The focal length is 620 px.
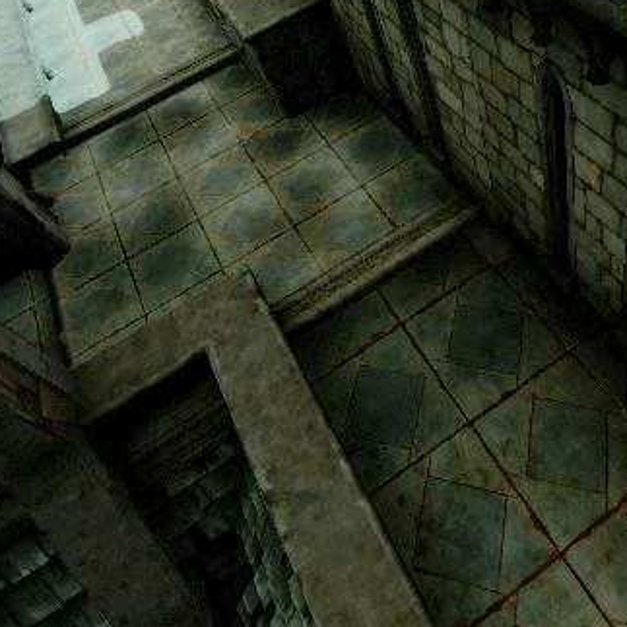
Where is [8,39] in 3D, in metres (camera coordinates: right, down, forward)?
(-5.68, -5.26, 12.17)

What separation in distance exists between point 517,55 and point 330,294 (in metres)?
3.70

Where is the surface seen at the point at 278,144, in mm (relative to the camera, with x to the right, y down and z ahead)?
(-468, -2423, 8756)

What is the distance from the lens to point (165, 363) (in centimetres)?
671

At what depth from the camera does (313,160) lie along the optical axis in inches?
329

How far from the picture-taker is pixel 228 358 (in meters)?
6.49

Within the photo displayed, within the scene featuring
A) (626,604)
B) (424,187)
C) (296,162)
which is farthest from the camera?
(296,162)

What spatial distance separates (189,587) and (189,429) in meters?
1.43

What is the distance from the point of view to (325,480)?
5547 mm

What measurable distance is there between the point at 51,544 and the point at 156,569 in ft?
3.15

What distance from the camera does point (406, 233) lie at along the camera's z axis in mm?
7165

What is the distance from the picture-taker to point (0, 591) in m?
7.36

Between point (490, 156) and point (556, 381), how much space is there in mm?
2260

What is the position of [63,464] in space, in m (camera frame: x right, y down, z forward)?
(-2.18, 1.28, 6.53)

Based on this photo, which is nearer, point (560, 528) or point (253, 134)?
point (560, 528)

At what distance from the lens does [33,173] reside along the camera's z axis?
33.5 ft

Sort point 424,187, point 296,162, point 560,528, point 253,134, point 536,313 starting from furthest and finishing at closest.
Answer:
point 253,134 → point 296,162 → point 424,187 → point 536,313 → point 560,528

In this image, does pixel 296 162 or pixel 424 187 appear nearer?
pixel 424 187

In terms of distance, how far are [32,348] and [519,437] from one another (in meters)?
4.57

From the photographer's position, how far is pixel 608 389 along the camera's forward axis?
18.5ft

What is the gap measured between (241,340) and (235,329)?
0.16 m

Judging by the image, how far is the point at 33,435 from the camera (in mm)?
6198

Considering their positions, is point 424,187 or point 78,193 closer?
point 424,187
